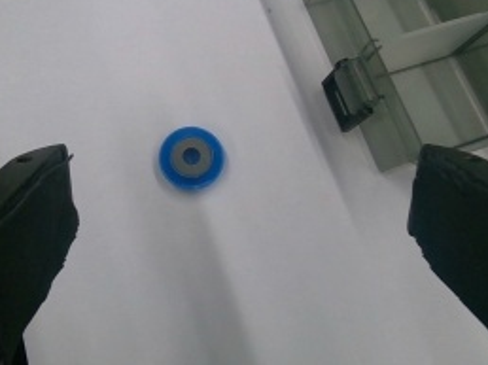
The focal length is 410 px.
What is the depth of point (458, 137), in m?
0.20
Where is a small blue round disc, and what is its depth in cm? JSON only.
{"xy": [191, 152], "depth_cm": 18.6}
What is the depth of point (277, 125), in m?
0.20
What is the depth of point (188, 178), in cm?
18.1
